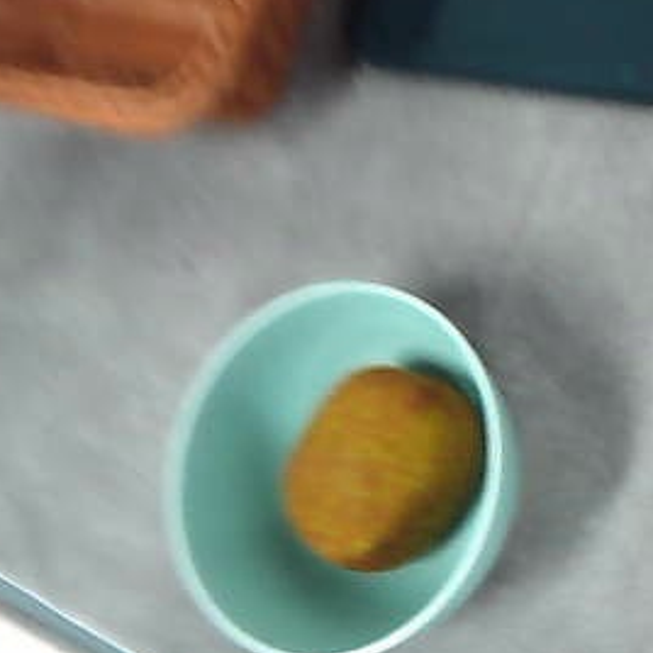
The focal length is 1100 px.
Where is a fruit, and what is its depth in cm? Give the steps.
Pixel: (386, 461)
Opposite edges: (330, 558), (441, 380)
Apparent size = √((441 - 330)² + (558 - 380)²) = 210 px
True size ≈ 6.7 cm
Depth = focal length · true size / apparent size = 1100 · 6.7 / 210 = 35.1 cm
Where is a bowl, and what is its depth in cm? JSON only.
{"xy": [278, 600], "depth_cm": 36.3}
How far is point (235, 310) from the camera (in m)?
0.445
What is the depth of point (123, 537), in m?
0.447
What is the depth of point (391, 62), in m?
0.430
